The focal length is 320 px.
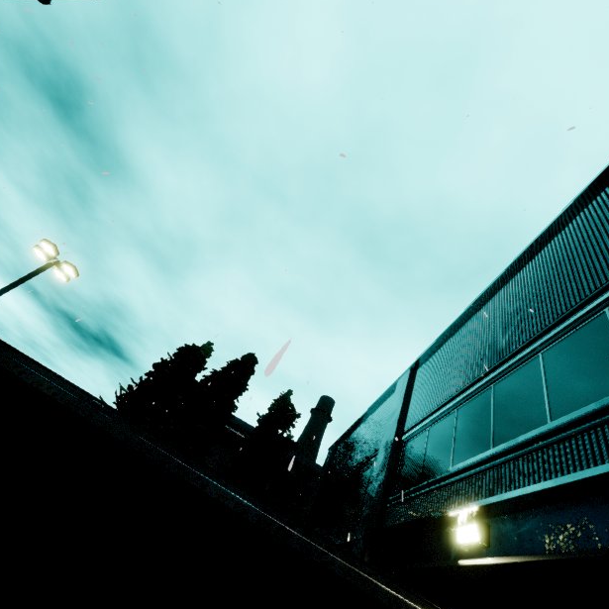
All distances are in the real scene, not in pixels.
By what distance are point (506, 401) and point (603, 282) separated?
2327mm

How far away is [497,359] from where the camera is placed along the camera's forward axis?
6.13m

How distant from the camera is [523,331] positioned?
579 centimetres

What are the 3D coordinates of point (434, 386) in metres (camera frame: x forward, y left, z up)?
(8.38, -3.44, -2.18)

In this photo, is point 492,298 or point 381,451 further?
point 381,451

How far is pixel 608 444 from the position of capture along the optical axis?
10.9 ft

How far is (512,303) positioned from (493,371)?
1.63 m

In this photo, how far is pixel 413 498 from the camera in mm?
6515

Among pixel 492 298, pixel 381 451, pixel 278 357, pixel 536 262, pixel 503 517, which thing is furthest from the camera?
pixel 381 451

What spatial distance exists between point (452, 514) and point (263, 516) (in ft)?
10.9

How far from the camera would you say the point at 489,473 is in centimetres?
477

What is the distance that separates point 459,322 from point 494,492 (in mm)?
4825

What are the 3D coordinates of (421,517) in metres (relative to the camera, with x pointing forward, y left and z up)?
(5.41, -2.01, -3.65)

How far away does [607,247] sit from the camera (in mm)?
4809

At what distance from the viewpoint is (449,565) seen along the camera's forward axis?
452 cm

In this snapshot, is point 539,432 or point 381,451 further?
point 381,451

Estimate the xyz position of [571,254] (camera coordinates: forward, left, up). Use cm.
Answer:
(555, -468, 86)

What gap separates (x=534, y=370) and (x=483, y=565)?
115 inches

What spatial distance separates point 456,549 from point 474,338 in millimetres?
4417

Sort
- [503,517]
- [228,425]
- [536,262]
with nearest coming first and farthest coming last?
[503,517] → [536,262] → [228,425]

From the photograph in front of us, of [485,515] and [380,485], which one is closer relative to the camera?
[485,515]

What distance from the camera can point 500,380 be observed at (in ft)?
19.3

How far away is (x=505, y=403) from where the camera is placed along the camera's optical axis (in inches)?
215
